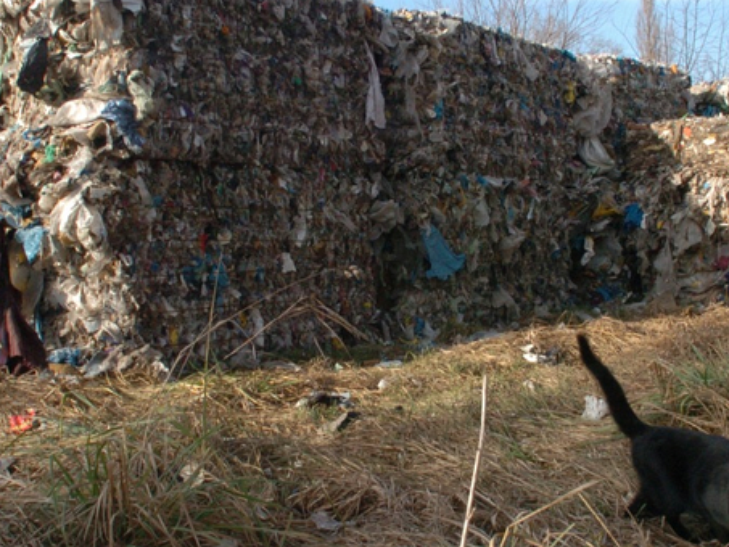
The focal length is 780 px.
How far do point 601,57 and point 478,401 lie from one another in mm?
5306

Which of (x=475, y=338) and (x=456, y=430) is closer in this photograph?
(x=456, y=430)

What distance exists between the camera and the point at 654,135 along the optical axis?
7273 millimetres

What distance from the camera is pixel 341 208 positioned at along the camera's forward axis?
5319mm

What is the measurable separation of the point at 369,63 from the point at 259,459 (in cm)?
357

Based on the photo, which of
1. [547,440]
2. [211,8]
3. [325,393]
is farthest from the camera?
[211,8]

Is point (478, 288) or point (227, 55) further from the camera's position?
point (478, 288)

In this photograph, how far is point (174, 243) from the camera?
446cm

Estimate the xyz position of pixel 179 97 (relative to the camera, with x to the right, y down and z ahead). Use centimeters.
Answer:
(-103, -99, 440)

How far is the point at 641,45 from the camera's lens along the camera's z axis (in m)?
17.9

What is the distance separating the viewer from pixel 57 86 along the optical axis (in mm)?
4436

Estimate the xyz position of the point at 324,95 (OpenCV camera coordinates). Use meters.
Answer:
(-0.26, -1.18, 5.18)

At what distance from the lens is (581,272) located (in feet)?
23.7

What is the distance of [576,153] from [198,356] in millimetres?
4393

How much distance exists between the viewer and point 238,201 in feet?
15.5

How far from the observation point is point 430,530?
2334 mm

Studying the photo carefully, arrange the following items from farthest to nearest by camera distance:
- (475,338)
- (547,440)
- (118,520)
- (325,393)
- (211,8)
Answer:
(475,338)
(211,8)
(325,393)
(547,440)
(118,520)

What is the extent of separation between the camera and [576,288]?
23.5ft

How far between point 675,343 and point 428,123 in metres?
2.65

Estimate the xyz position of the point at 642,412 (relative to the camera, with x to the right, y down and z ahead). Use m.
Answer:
(1.15, 0.57, 3.16)

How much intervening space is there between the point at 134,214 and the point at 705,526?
319 cm

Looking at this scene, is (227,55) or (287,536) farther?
(227,55)

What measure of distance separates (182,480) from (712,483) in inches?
58.8
